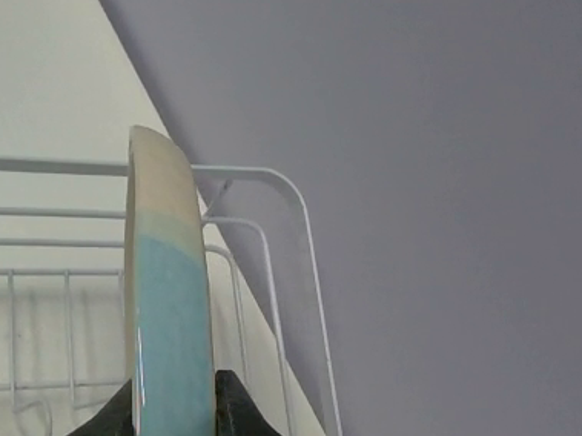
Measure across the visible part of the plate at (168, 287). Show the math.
True size ~ 1.4 cm
Edge pixels: (134, 403), (213, 402)
Size in the image = sqrt((213 - 134)**2 + (403 - 402)**2) = 79 px
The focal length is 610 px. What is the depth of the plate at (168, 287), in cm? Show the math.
Depth = focal length * true size / size in the image = 610 * 1.4 / 79 = 10.8 cm
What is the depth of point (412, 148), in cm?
23.1
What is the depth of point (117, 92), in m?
0.39
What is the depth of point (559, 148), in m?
0.18
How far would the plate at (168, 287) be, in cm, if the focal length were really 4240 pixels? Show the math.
Depth = focal length * true size / size in the image = 4240 * 1.4 / 79 = 75.1 cm
